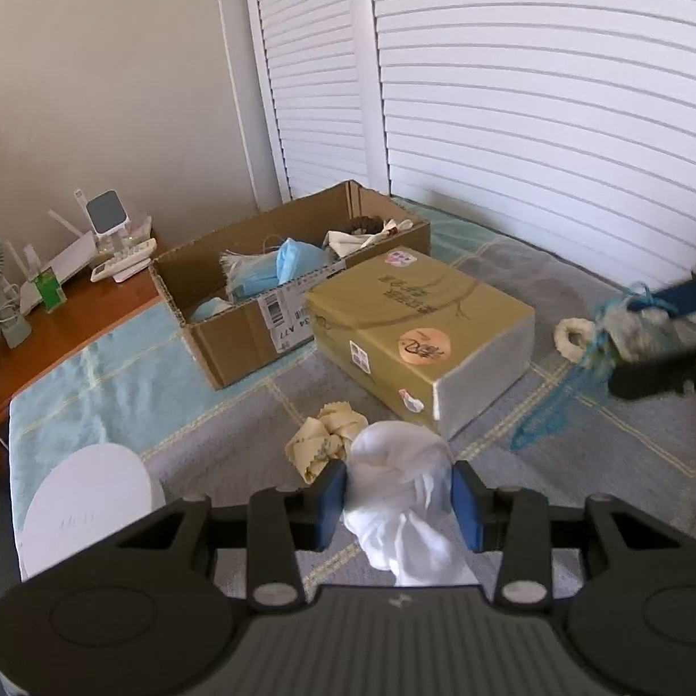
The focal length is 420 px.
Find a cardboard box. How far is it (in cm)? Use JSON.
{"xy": [428, 337], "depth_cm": 24.7}
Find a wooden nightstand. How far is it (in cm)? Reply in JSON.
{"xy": [93, 309], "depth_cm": 54.7}
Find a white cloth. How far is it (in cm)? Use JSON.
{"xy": [399, 465], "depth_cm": 14.1}
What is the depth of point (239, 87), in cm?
76.2
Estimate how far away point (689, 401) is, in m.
0.260
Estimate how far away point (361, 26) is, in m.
0.435
